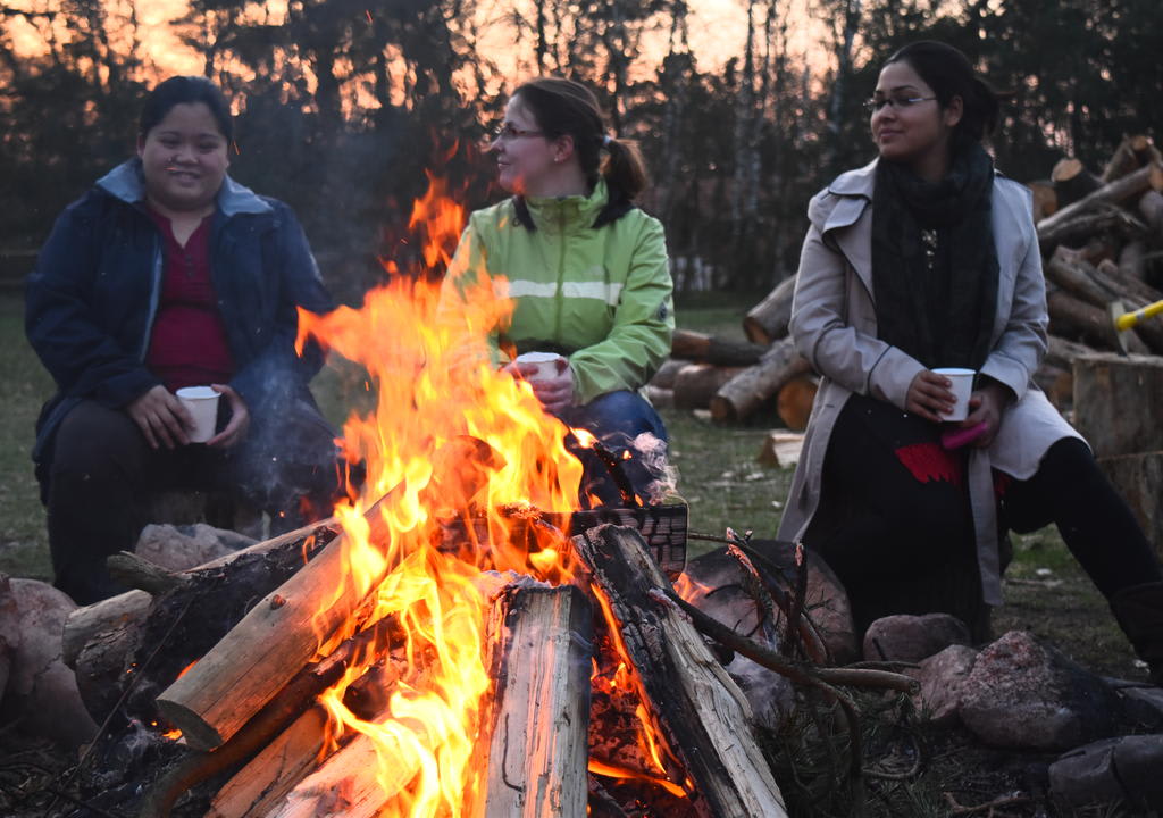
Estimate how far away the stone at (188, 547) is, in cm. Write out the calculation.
Opposite edges: (135, 545), (254, 544)
Actual size ≈ 38.3 cm
Size in pixels = √((254 − 135)² + (545 − 544)²) = 119 px
Focal length ≈ 1080 px
Depth = focal length × actual size ÷ size in pixels = 1080 × 38.3 ÷ 119 = 347.6 cm
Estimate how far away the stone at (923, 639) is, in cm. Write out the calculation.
Opposite edges: (862, 642), (970, 639)
Actual size ≈ 34.3 cm
Size in pixels = √((970 − 862)² + (642 − 639)²) = 108 px
Depth = focal length × actual size ÷ size in pixels = 1080 × 34.3 ÷ 108 = 343.0 cm
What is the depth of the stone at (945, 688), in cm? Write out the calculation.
Opposite edges: (954, 644), (928, 721)
Actual size ≈ 23.6 cm
Size in pixels = √((954 − 928)² + (721 − 644)²) = 81 px
Depth = focal length × actual size ÷ size in pixels = 1080 × 23.6 ÷ 81 = 314.7 cm
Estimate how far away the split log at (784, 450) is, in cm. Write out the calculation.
Opposite edges: (761, 450), (801, 450)
Actual size ≈ 29.9 cm
Size in pixels = 801 − 761 = 40 px
Depth = focal length × actual size ÷ size in pixels = 1080 × 29.9 ÷ 40 = 807.3 cm
